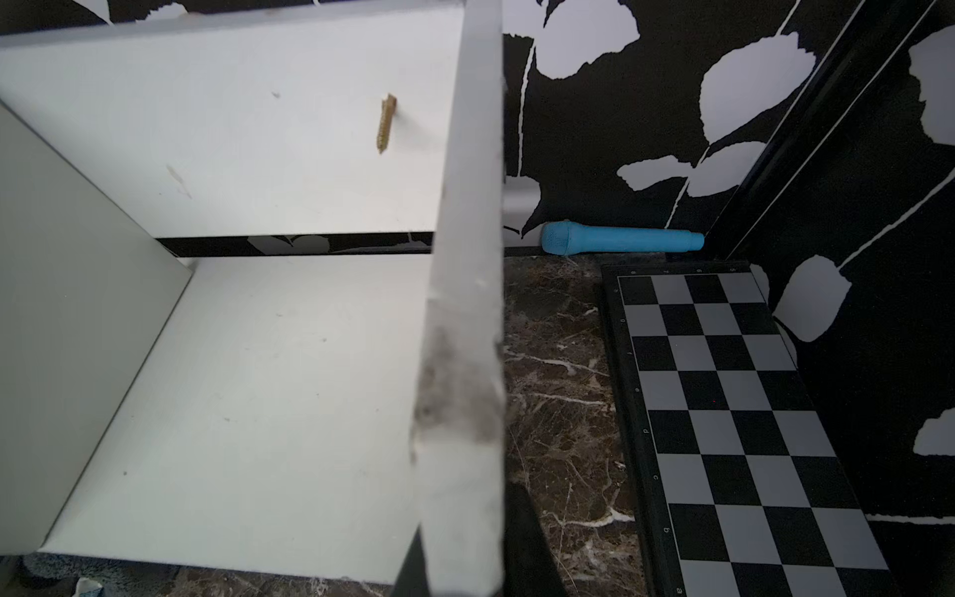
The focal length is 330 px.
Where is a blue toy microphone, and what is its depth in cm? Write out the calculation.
Pixel: (620, 242)
Edges: (540, 238), (704, 238)
Apparent size = 704 − 540 = 164 px
Actual size ≈ 23.3 cm
Depth = focal length × actual size ÷ apparent size = 330 × 23.3 ÷ 164 = 46.9 cm
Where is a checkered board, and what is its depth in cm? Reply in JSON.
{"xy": [724, 414], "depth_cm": 33.4}
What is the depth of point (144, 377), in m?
0.192
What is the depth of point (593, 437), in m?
0.373
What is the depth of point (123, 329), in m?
0.179
